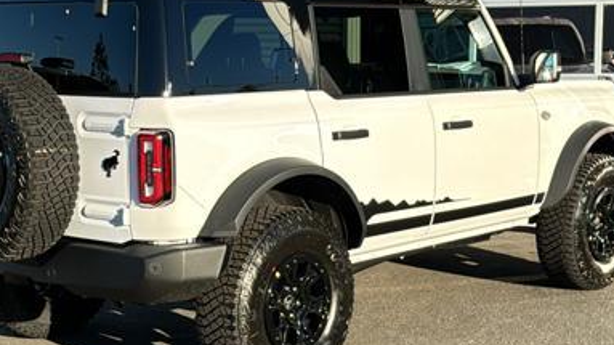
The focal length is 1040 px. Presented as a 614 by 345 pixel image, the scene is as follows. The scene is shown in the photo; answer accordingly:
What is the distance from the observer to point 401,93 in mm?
5686

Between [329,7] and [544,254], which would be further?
[544,254]

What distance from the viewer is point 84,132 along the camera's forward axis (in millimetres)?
4615

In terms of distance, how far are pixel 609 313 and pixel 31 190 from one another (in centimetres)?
369

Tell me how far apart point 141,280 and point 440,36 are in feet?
8.35

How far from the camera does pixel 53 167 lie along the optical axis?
4495mm

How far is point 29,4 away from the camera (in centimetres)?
505

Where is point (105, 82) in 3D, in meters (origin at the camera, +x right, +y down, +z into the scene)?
(-0.92, -0.41, 4.69)

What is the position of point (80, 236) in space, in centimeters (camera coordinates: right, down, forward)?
(-102, 29, 469)

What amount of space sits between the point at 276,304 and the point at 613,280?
10.3ft

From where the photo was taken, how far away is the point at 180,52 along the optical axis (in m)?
4.64

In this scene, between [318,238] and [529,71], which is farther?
[529,71]

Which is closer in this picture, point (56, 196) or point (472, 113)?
point (56, 196)

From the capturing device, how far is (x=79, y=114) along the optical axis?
182 inches

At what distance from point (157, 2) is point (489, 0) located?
5.50 m

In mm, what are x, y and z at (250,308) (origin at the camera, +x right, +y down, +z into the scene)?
(-254, 616, 4705)

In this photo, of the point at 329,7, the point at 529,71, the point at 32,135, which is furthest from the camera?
the point at 529,71

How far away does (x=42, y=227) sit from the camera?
14.8ft

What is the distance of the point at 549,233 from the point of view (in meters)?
6.78

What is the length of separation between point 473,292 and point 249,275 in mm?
2684

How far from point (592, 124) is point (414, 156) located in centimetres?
187

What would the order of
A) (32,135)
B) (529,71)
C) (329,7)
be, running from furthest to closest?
(529,71) → (329,7) → (32,135)

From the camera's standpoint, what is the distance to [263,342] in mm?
4766
